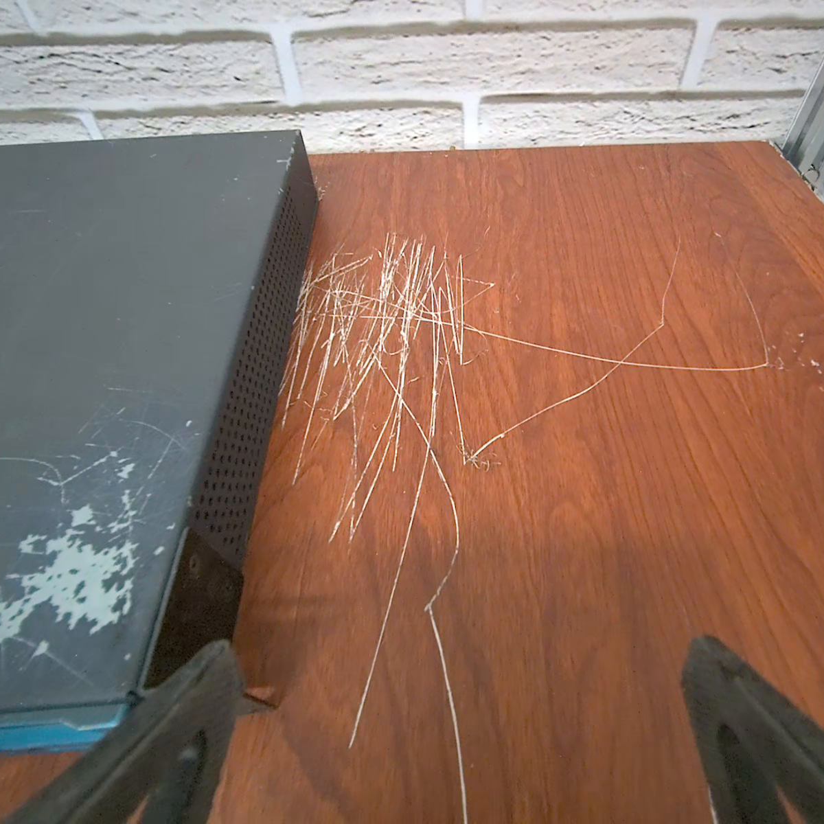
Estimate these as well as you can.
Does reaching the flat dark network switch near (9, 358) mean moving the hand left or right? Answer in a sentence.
The answer is left.

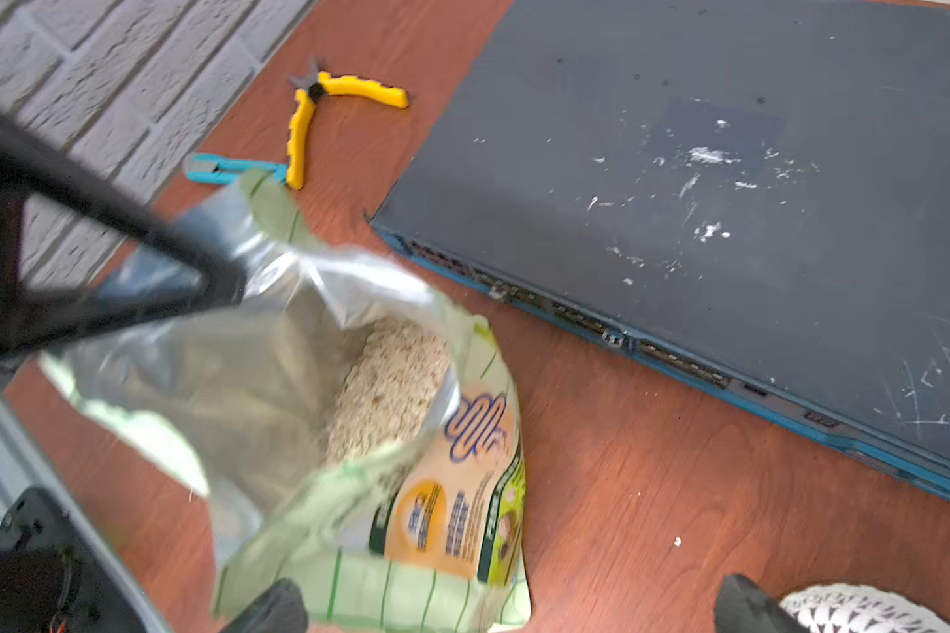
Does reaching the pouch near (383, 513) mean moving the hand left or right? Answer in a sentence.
The answer is left.

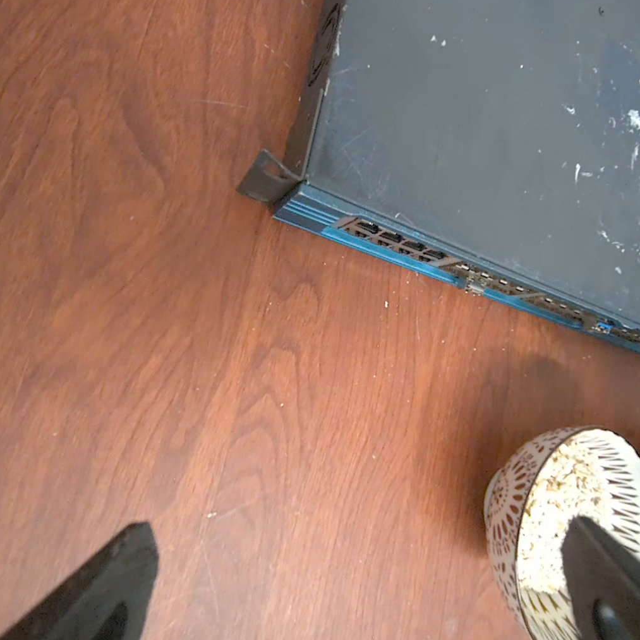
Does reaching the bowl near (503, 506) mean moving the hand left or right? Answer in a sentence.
The answer is right.

